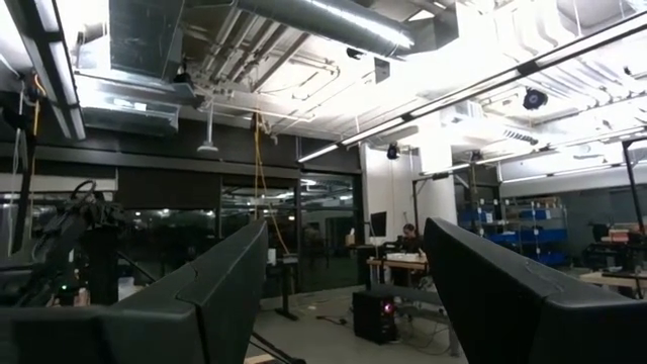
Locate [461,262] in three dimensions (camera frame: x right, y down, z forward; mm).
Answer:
(35, 21, 83)

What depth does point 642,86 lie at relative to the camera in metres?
3.49

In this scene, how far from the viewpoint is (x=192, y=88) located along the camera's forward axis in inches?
130.77

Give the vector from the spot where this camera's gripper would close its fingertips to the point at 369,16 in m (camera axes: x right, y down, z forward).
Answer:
(0.310, -1.105, 2.094)

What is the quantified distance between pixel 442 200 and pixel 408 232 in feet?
1.83

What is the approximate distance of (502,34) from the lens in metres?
2.60

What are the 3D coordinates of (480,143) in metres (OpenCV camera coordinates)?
(2.314, -0.514, 4.772)

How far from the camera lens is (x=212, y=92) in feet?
11.96

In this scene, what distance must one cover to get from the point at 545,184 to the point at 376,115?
2.59m

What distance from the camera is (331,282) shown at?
5112mm

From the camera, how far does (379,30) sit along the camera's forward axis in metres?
2.27

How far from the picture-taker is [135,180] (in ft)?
13.64

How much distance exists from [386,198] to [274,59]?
271.6 centimetres

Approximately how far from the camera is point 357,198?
218.44 inches

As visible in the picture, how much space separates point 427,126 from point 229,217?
300.6 centimetres

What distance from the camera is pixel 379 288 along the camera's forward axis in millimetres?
3679

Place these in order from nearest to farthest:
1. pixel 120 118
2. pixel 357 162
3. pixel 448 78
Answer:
pixel 448 78, pixel 120 118, pixel 357 162

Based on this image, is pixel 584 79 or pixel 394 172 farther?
pixel 394 172

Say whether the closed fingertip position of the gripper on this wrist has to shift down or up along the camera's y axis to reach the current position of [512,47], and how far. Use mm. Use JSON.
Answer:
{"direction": "up", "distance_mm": 1093}

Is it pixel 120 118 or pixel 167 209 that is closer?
pixel 120 118

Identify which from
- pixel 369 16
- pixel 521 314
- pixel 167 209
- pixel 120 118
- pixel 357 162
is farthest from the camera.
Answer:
pixel 357 162

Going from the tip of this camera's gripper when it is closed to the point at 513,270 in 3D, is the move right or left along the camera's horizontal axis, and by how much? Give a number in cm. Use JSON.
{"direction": "right", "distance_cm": 3.0}

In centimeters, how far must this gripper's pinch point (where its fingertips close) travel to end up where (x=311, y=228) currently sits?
509.4

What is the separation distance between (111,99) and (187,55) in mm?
1013

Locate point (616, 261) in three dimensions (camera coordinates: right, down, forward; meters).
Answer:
(2.073, 0.586, 2.290)

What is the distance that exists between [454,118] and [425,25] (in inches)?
68.53

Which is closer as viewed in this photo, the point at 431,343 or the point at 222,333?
the point at 222,333
